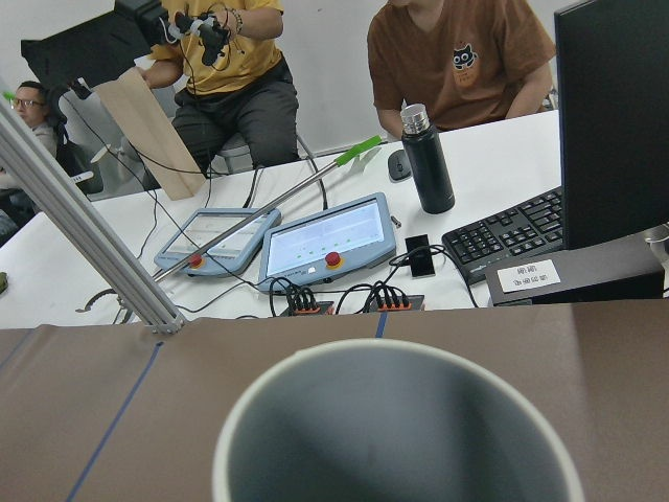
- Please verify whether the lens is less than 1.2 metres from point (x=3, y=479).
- Yep
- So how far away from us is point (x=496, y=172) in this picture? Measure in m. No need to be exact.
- Estimated at 1.05 metres.
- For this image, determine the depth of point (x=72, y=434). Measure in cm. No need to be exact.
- About 75 centimetres from the camera.
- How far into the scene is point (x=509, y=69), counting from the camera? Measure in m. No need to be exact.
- Close to 1.33 metres.
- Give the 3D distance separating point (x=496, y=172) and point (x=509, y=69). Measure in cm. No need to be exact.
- roughly 45 centimetres
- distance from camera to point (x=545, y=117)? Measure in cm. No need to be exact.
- The depth is 114 centimetres.
